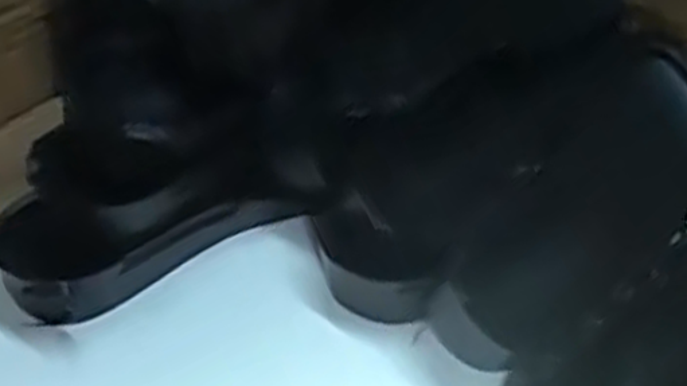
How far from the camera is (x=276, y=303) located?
556 millimetres

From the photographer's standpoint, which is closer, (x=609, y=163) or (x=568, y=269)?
(x=568, y=269)

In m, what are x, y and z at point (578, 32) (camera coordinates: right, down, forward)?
(0.149, -0.101, 0.668)

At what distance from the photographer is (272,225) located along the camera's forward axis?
23.00 inches

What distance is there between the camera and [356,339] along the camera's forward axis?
1.790 ft

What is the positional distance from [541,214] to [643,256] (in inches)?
2.37

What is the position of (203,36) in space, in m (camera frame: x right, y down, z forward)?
(-0.074, -0.082, 0.555)

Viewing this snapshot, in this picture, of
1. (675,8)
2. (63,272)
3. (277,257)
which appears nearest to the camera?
(63,272)

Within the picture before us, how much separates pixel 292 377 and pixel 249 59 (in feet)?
0.545

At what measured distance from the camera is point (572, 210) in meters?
0.558

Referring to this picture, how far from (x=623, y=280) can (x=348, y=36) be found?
0.630ft

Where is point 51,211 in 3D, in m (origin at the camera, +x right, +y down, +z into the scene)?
(-0.145, 0.009, 0.525)

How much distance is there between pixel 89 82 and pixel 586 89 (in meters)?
0.317

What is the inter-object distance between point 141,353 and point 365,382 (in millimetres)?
114

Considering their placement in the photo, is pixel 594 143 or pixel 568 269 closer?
pixel 568 269

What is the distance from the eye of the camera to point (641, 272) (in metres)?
0.548

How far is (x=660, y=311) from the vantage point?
53.8cm

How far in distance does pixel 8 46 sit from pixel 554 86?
1.101 ft

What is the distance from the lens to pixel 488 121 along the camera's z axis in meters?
0.605

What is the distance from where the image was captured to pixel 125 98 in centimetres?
55.6

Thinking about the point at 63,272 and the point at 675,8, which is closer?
the point at 63,272

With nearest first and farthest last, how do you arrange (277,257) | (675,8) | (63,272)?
(63,272) → (277,257) → (675,8)

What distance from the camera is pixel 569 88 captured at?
0.672m
